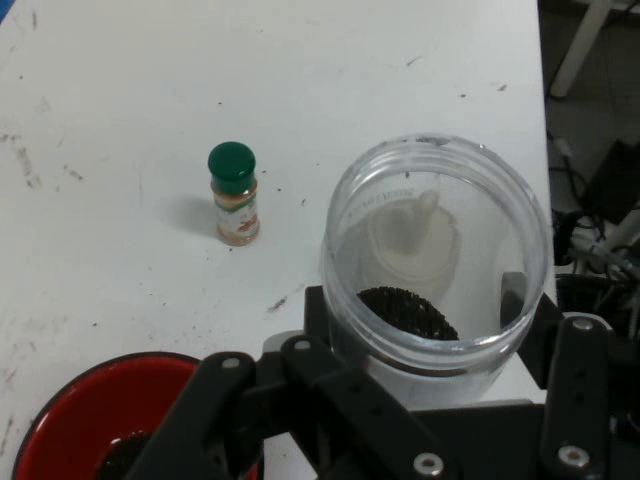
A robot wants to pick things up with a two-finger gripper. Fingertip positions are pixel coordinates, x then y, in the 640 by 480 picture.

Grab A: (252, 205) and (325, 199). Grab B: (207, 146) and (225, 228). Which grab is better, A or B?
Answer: B

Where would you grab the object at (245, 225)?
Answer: [[197, 186], [270, 180]]

